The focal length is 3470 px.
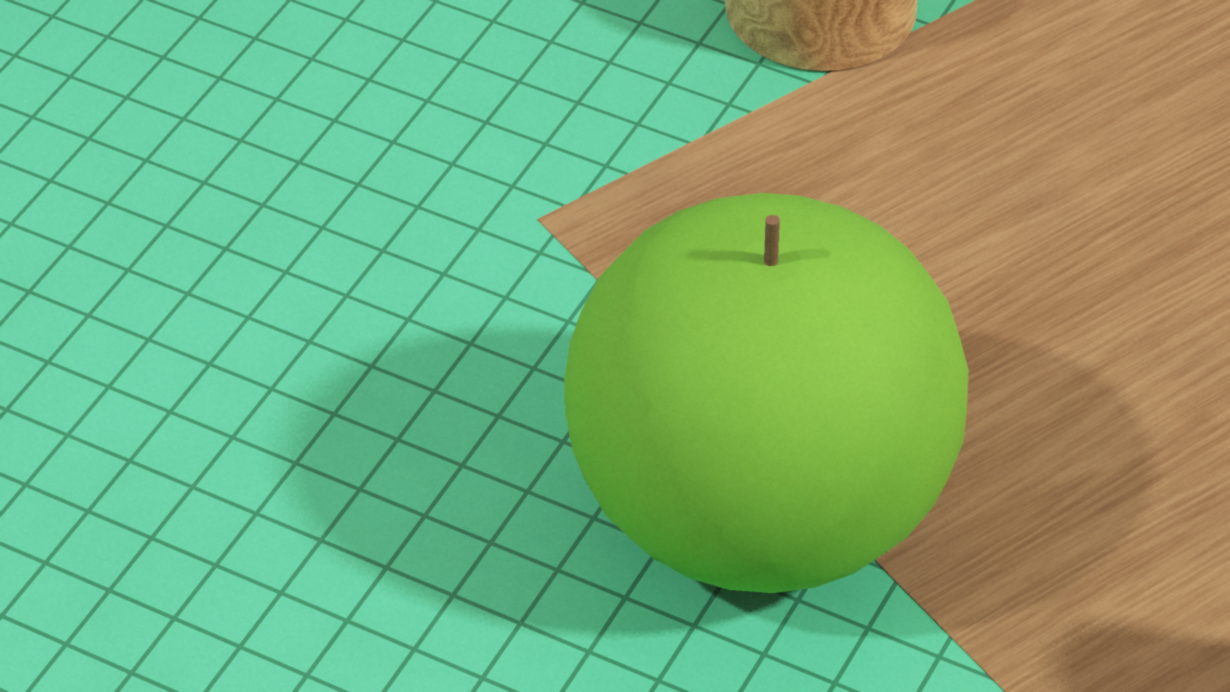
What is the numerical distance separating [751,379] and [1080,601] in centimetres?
8.7

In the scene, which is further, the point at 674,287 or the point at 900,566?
the point at 900,566

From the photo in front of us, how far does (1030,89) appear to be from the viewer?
731 mm

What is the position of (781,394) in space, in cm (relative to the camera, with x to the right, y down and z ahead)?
(2.8, 0.8, 59.1)

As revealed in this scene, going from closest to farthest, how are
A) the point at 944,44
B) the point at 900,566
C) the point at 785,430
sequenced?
the point at 785,430 < the point at 900,566 < the point at 944,44

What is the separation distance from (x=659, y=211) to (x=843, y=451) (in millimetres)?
125

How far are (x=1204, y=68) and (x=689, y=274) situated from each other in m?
0.179

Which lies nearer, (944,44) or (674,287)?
(674,287)

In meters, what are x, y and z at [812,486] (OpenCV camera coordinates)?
(0.034, 0.024, 0.595)

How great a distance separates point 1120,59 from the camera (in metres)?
0.737

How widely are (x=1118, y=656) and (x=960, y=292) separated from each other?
0.094 m

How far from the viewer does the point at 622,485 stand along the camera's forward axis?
1.992 feet

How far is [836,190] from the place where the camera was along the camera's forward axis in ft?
2.330

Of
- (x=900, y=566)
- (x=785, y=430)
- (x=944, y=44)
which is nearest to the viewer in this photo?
(x=785, y=430)

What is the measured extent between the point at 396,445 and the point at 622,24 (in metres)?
0.128

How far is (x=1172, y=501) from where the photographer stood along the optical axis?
0.653 meters

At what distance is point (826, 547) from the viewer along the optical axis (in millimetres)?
604

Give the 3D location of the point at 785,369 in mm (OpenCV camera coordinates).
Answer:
(29, 4, 592)

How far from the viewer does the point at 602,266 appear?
69.6 cm

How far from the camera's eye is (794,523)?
598 millimetres

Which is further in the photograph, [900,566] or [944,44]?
[944,44]

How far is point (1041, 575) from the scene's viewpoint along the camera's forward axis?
64.1 centimetres

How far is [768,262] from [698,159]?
11.9 cm
